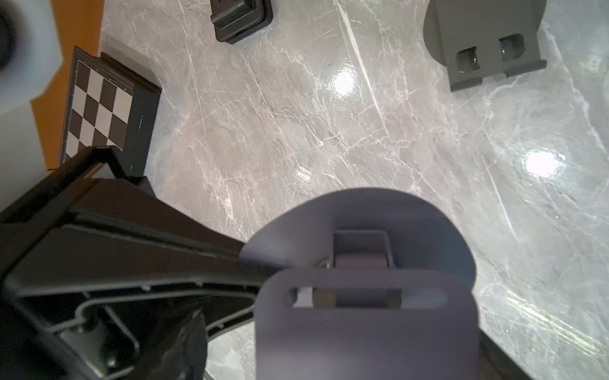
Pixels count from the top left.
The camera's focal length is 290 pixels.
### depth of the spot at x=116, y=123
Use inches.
16.4

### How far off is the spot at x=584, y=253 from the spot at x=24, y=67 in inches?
12.3

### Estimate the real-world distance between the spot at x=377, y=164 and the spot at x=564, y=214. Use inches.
5.8

